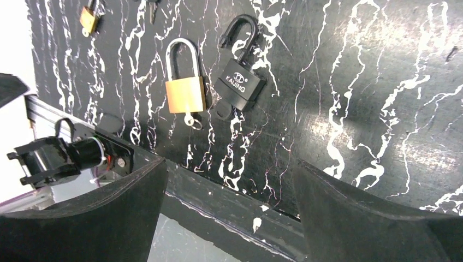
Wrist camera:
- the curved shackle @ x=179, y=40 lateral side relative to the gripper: left
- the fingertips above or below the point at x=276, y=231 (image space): above
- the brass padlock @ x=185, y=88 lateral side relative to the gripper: left
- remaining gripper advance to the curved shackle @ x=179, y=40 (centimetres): 24.5
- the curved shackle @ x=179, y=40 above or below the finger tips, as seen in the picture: above
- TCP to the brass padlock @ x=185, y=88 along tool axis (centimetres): 19.3
